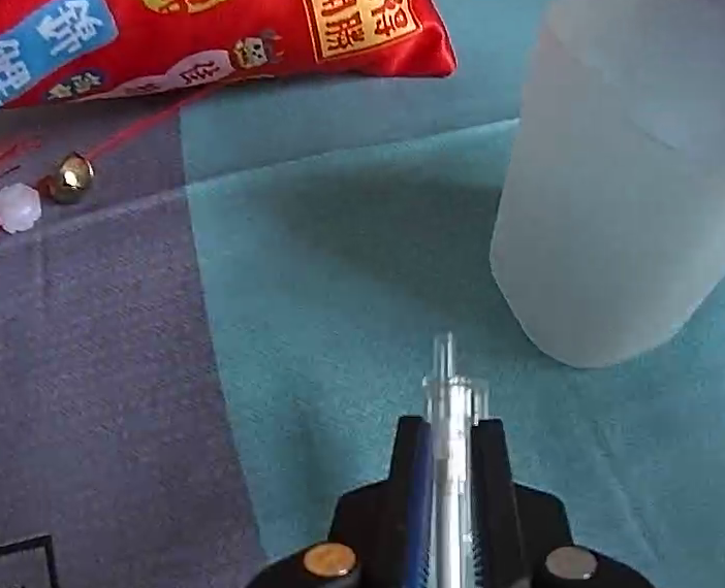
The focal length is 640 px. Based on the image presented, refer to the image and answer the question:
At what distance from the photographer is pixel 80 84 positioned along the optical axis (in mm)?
203

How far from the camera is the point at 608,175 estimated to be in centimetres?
13.0

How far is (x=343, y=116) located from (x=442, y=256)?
0.079 metres

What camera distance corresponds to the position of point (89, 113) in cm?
25.4

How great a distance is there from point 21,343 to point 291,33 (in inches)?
5.75

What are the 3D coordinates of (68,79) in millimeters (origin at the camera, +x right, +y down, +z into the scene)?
(-106, -73, 198)

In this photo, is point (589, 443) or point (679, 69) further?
point (589, 443)

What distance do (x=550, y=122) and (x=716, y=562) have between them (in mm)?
135

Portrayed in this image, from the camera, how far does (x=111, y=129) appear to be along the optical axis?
249 mm

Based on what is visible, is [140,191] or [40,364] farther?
[140,191]

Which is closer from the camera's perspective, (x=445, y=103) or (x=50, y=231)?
(x=50, y=231)

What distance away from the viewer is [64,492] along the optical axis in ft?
0.546

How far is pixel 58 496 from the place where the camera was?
16.6 cm

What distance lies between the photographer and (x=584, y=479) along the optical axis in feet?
0.559

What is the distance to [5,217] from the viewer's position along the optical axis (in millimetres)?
220

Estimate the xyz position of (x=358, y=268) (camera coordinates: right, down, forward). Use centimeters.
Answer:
(-0.1, -0.8, 21.1)

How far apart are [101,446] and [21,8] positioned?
0.450ft

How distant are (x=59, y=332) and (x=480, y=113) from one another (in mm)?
185

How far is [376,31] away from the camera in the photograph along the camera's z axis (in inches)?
9.26

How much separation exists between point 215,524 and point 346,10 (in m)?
0.182

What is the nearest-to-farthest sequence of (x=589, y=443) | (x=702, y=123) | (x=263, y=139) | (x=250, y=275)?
(x=702, y=123), (x=589, y=443), (x=250, y=275), (x=263, y=139)

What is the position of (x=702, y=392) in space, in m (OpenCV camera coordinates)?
(0.111, 0.033, 0.185)

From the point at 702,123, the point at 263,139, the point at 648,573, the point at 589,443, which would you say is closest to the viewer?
the point at 702,123
